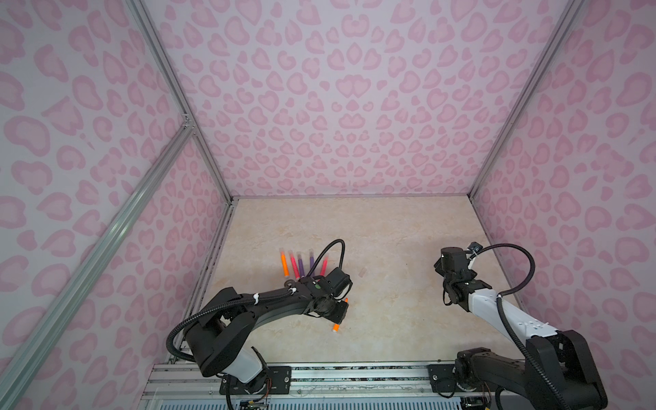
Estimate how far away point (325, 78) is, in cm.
86.7
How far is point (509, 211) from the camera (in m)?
1.028
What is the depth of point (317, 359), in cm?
79.1
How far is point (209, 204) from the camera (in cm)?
112.5
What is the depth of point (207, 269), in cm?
103.3
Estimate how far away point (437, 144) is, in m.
1.061
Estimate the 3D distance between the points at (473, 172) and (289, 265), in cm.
91.6
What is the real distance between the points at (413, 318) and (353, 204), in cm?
55.8
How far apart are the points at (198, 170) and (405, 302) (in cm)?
94.7
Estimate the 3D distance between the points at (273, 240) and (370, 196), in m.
0.500
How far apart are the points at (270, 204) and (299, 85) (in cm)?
54.9
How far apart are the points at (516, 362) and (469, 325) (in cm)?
32.9
